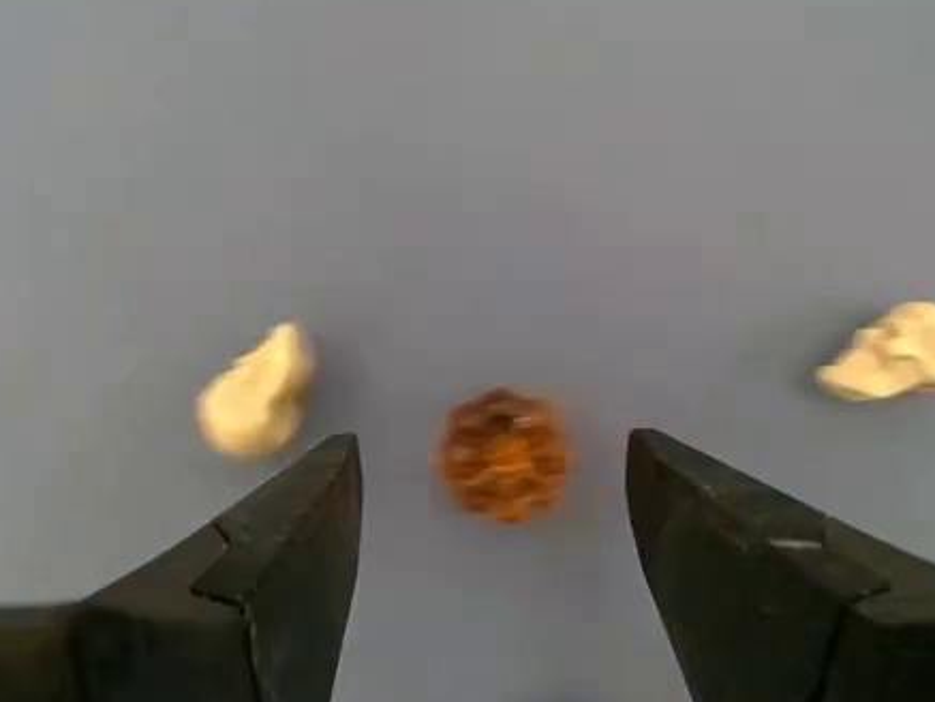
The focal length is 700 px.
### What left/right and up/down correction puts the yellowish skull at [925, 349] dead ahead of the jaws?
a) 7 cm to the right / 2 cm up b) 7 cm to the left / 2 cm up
a

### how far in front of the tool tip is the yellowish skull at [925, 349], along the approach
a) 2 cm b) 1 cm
b

